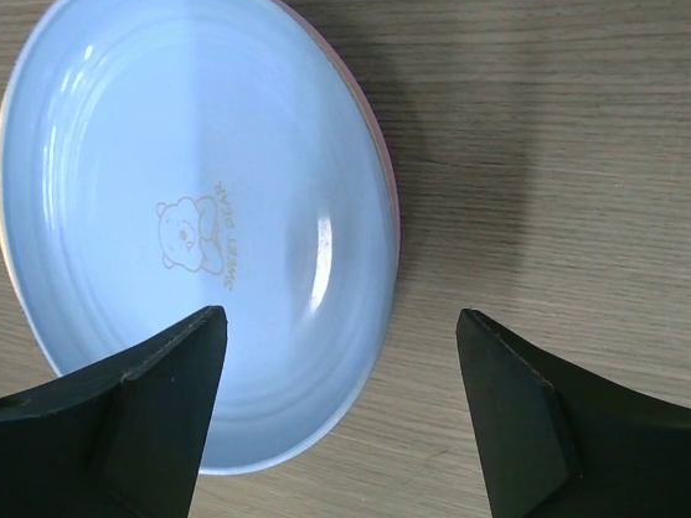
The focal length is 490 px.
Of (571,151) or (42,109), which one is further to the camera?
(42,109)

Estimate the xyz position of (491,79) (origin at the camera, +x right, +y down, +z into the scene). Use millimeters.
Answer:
(53, -65, 175)

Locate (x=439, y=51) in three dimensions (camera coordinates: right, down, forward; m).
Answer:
(0.035, -0.077, 0.178)

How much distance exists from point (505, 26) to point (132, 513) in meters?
0.179

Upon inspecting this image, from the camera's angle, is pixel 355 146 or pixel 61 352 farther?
pixel 61 352

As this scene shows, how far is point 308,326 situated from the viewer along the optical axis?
196 millimetres

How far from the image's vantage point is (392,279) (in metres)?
0.160

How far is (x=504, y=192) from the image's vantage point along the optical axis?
184 mm

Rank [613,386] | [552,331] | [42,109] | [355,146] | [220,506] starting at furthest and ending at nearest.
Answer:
[220,506] > [42,109] > [552,331] > [355,146] > [613,386]

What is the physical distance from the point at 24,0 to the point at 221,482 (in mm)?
270

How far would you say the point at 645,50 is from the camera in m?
0.158

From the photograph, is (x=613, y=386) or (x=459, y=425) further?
(x=459, y=425)

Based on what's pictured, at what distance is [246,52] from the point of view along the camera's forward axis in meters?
0.180

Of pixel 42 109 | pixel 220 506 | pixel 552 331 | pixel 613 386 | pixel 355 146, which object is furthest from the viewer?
pixel 220 506

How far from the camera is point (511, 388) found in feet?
0.332

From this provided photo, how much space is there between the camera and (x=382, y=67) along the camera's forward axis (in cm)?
18.6

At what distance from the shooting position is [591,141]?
17.0cm

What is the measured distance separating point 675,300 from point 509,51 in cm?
10.8

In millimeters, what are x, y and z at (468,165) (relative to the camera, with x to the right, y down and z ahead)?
(47, -36, 186)

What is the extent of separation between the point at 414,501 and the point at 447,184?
0.155 meters

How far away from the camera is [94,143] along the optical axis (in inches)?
8.69

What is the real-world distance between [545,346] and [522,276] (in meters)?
0.030

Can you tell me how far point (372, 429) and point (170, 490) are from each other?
141mm
